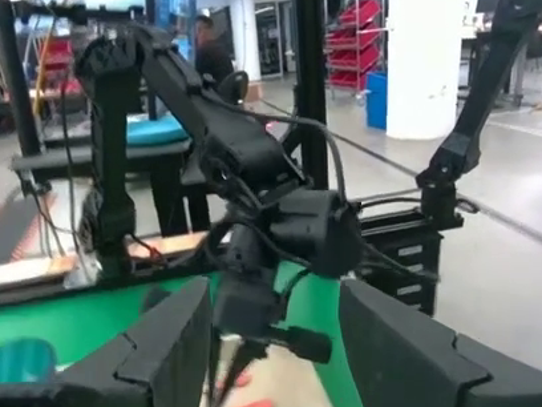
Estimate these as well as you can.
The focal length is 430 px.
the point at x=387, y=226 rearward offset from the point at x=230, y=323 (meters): 0.48
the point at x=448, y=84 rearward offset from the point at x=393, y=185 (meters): 0.82
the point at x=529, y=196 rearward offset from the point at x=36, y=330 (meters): 2.62
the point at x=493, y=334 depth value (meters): 1.95
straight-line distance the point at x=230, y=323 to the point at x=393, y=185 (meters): 3.36
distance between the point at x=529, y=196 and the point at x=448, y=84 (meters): 1.59
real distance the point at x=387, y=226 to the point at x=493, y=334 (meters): 1.45
